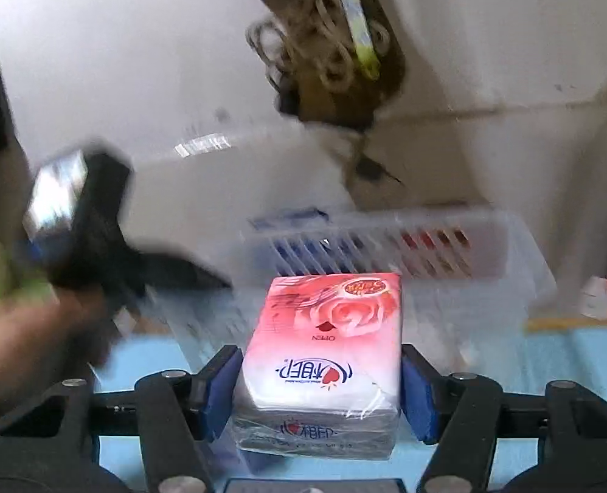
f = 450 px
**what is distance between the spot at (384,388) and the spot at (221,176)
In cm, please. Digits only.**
105.9

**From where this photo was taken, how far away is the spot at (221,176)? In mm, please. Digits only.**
1125

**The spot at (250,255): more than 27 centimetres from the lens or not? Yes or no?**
Yes.

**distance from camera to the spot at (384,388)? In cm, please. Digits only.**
11.3

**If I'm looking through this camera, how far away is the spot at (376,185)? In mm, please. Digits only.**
1110

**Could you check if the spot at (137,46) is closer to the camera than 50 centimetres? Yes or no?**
No.

